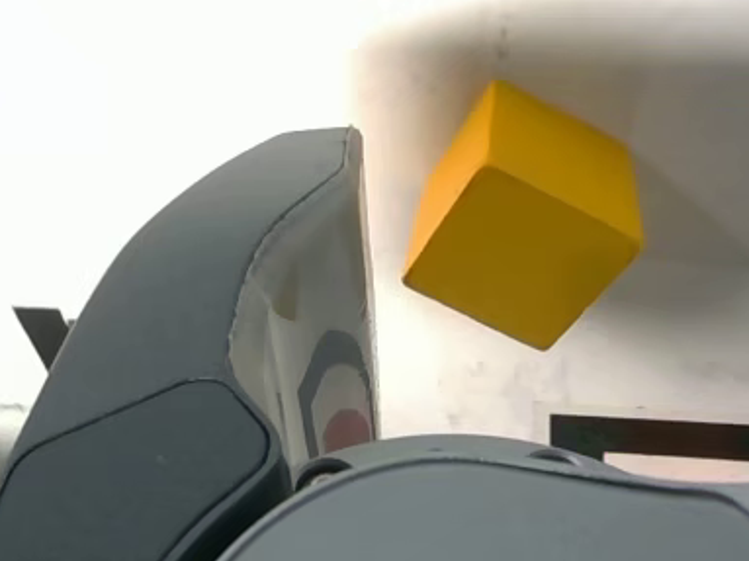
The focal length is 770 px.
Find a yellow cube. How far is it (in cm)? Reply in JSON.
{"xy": [528, 210], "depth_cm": 16.2}
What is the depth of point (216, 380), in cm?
7.6
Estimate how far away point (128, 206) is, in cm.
23.9
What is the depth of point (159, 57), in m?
0.205
